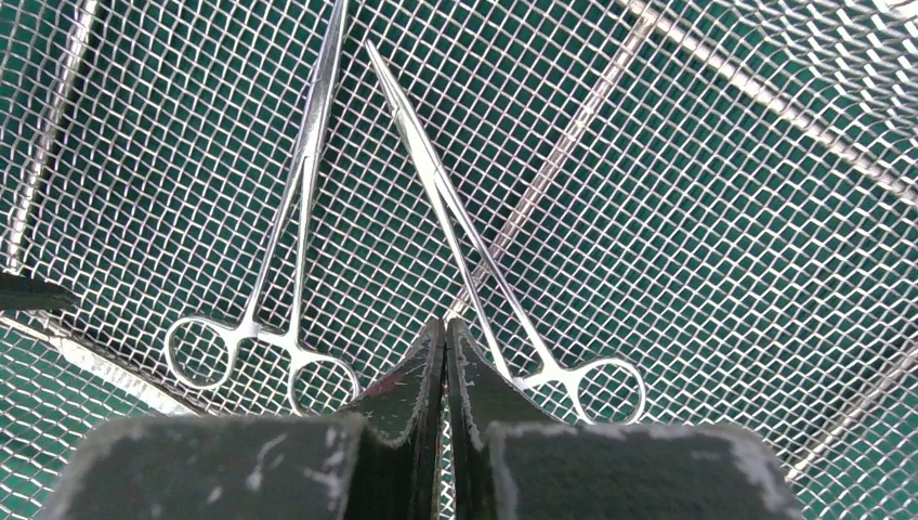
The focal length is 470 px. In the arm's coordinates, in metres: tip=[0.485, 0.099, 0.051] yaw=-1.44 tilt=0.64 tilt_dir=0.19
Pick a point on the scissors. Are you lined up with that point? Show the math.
Scissors: pixel (437, 186)
Spot straight below the gripper: (450, 303)
Gap right in the picture ≈ -0.004 m
Gap up in the picture ≈ 0.043 m
Picture right, in the arm's axes = (cos(yaw), sin(yaw)) = (cos(-1.44), sin(-1.44)) = (0.130, -0.991)
Picture up, in the arm's axes = (-sin(yaw), cos(yaw)) = (0.991, 0.130)
Move = gap right · picture right + gap up · picture up = -0.004 · (0.130, -0.991) + 0.043 · (0.991, 0.130) = (0.042, 0.010) m
Target = tip + move = (0.485, 0.099) + (0.042, 0.010) = (0.527, 0.109) m
Distance to move = √(0.042² + 0.010²) = 0.043 m
Lined up (within 0.02 m)? 0.043 ≥ 0.02, so no
